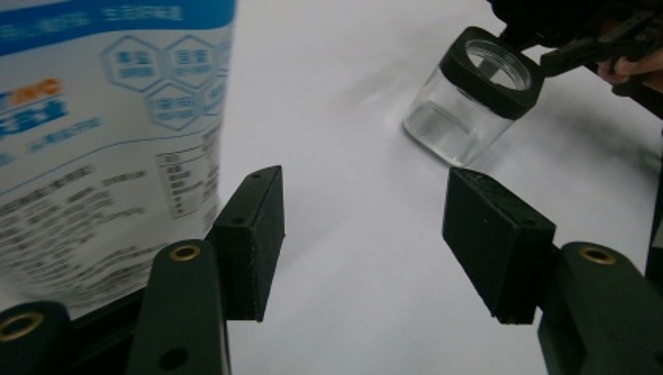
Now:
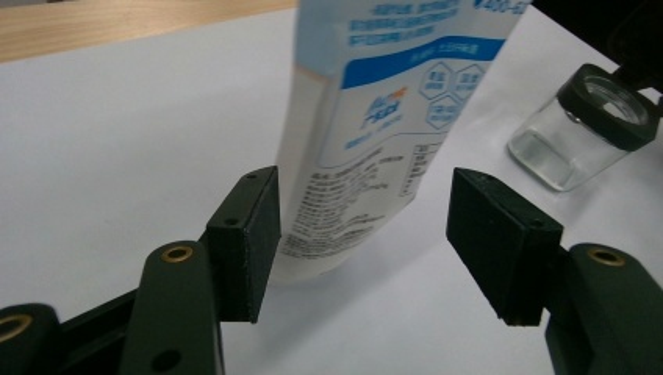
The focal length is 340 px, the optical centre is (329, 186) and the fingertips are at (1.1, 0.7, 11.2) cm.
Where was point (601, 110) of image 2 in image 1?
[484, 80]
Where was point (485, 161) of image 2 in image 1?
[378, 144]
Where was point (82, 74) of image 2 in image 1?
out of view
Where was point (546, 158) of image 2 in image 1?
[446, 132]
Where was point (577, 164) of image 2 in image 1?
[479, 134]
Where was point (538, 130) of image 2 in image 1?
[437, 101]
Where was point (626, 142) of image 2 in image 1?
[511, 112]
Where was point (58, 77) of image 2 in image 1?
out of view
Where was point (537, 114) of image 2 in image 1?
[426, 86]
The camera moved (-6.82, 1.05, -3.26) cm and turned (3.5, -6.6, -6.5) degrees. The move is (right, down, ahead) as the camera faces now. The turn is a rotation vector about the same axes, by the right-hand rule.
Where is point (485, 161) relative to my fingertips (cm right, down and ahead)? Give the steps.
Same point in image 1: (378, 144)
Lens distortion: small
Corrected for the turn = (378, 144) rotated by (-3.5, 6.6, 6.5) degrees = (422, 172)
Disparity in x = 422 - 485 = -63 px
Pixels from centre = 422 - 329 = 93 px
Depth = (focal length · move right - pixels from centre · move ahead) / disparity = (340 · (-6.82) - 93 · (-3.26)) / (-63) = (-2318.8 - (-303.18)) / (-63) = -2015.62 / (-63) = 32.0 cm
Right of the camera = (x - centre x) · depth / focal length = (485 - 329) · 32.0 / 340 = 14.7 cm
Down from the camera = (y - centre y) · depth / focal length = (161 - 186) · 32.0 / 340 = -2.4 cm
From the fingertips = (right, down, depth) - fingertips = (14.7, -2.4, 32.0) - (1.1, 0.7, 11.2) = (13.6, -3.1, 20.8) cm
Would closing now pinch that exact spot? no
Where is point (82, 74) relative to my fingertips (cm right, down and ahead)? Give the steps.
Same point in image 1: out of view, so can't triangulate
Depth ≈ 24.6 cm
Right of the camera ≈ -18.2 cm
Down from the camera ≈ -8.3 cm
From the fingertips = (right, down, depth) - fingertips = (-18.2, -8.3, 24.6) - (1.1, 0.7, 11.2) = (-19.3, -9.0, 13.4) cm
Would closing now pinch that exact spot? no
